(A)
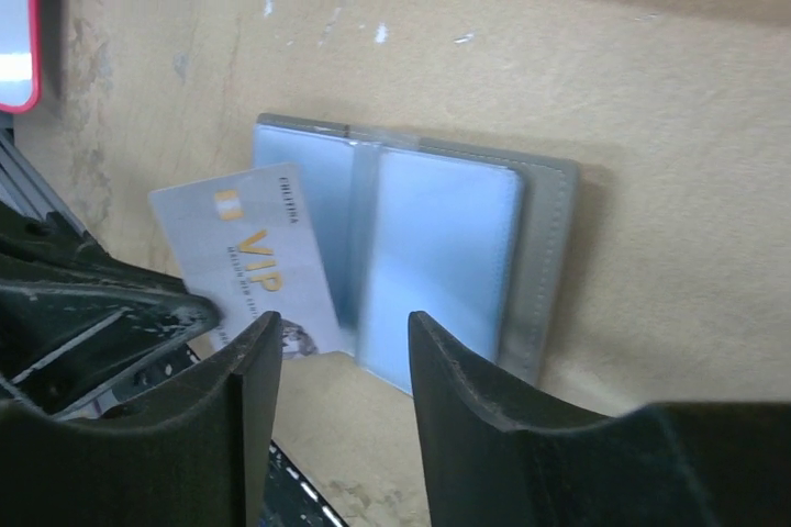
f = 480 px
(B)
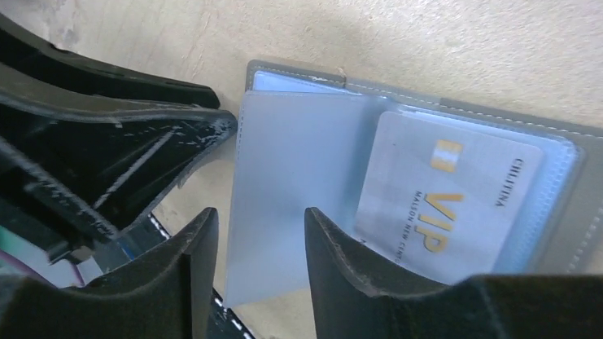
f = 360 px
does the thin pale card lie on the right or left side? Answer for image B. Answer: Right
